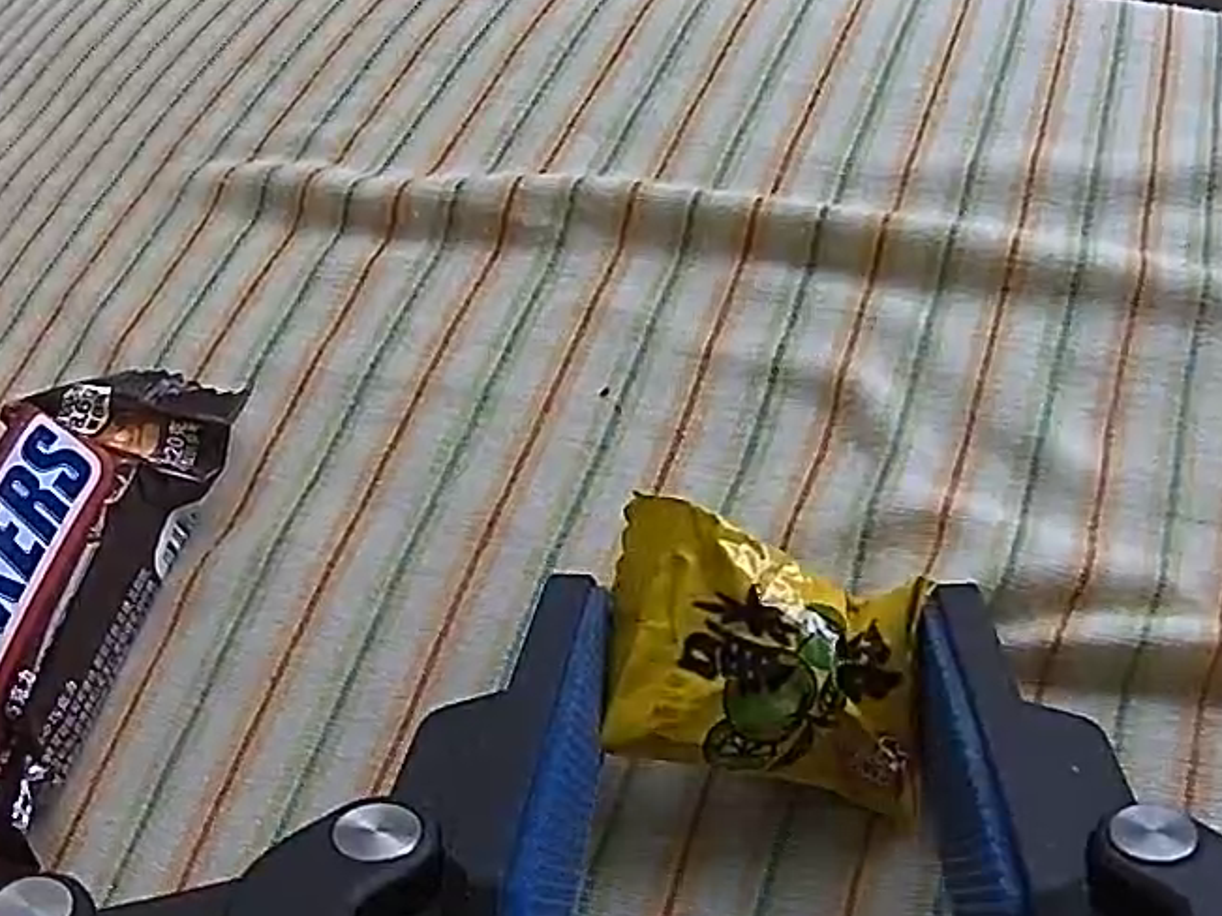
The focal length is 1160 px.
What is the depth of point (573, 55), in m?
0.203
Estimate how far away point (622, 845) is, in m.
0.115
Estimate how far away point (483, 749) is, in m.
0.088
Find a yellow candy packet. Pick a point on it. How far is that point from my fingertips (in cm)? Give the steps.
Where the fingertips would meet: pixel (756, 640), depth ≈ 12.9 cm
Yellow candy packet: pixel (746, 663), depth ≈ 11.2 cm
Forward = object depth − fingertip depth = 11.2 − 12.9 = -1.7 cm
Right of the fingertips ≈ -0.1 cm
Down from the fingertips ≈ -0.2 cm
Total distance = √(forward² + right² + down²) = √((-1.7)² + (-0.1)² + (-0.2)²) = 1.7 cm
